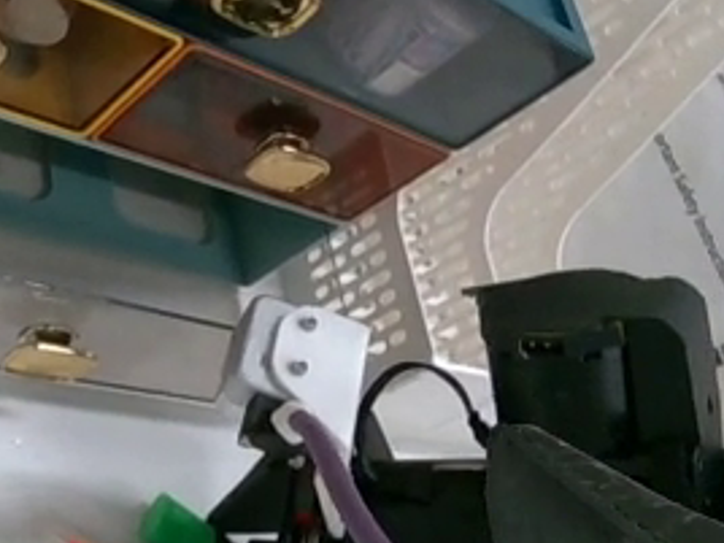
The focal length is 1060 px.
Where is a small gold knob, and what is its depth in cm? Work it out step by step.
Location: (47, 352)
Edge pixels: (14, 347), (94, 361)
Apparent size = √((94 − 14)² + (361 − 347)²) = 81 px
Real size ≈ 3.6 cm
Depth = focal length × real size / apparent size = 1060 × 3.6 / 81 = 47.1 cm
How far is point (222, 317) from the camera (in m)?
0.58
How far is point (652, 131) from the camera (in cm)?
64.4
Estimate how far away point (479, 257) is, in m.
0.63
